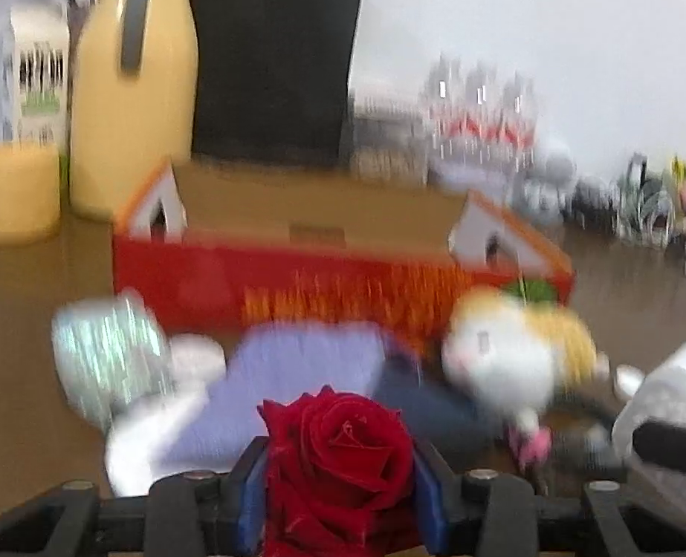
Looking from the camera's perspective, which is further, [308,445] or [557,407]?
[557,407]

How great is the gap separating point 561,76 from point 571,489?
2.483 ft

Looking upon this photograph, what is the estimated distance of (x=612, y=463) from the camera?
268 mm

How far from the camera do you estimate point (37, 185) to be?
0.47 m

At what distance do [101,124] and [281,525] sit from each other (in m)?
0.52

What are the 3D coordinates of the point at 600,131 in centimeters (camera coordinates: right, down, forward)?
(44.7, -26.3, 87.1)

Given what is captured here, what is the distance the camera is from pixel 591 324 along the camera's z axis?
480 millimetres

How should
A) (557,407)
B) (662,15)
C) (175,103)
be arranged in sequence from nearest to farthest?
(557,407) → (175,103) → (662,15)

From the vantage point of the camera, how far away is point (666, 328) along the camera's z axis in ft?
1.65

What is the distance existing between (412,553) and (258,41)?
62.2cm

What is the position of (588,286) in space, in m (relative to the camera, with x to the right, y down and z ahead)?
(0.275, 0.006, 0.581)

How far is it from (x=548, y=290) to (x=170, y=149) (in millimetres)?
404

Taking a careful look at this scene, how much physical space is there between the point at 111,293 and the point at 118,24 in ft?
0.95

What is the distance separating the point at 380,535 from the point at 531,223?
0.73 meters

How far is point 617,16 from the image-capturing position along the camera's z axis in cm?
78.9

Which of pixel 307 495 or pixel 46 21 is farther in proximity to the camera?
pixel 46 21

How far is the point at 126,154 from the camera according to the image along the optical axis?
53.9 centimetres

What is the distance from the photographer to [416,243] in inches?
23.45

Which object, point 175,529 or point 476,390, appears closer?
point 175,529

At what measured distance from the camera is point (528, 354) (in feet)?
0.92

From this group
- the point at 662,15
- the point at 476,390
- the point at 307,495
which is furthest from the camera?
the point at 662,15

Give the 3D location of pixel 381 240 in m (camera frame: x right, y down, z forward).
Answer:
(0.041, -0.040, 0.591)

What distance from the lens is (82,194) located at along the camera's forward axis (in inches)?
22.28
